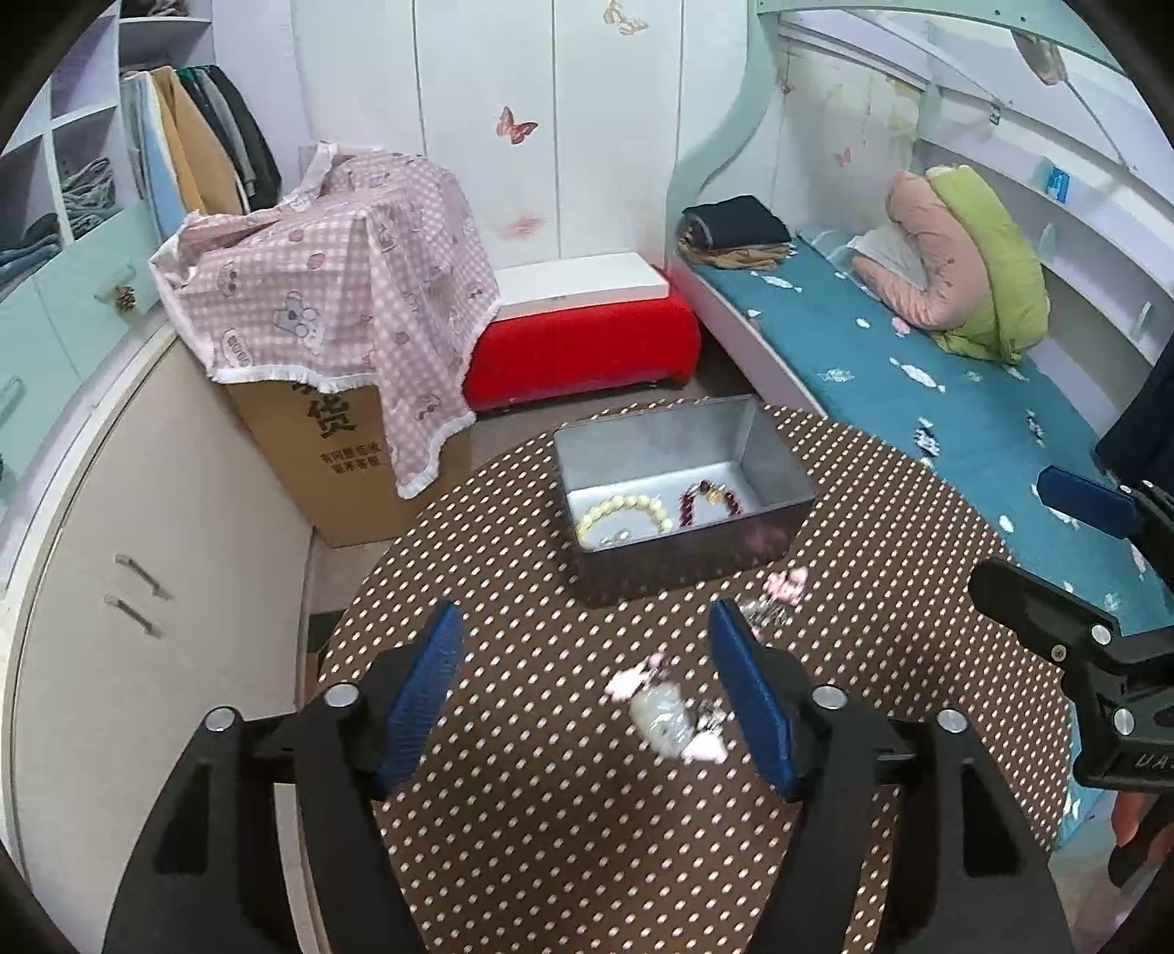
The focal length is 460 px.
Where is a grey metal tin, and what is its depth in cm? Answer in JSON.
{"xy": [690, 561], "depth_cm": 25.9}
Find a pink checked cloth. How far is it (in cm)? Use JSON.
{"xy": [344, 293], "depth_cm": 62.7}
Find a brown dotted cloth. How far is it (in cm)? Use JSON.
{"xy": [513, 807], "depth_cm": 20.0}
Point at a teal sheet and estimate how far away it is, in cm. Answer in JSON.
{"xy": [916, 382], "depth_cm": 90.6}
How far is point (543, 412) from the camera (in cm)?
149.0
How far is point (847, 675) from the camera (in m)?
0.237
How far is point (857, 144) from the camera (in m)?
1.168
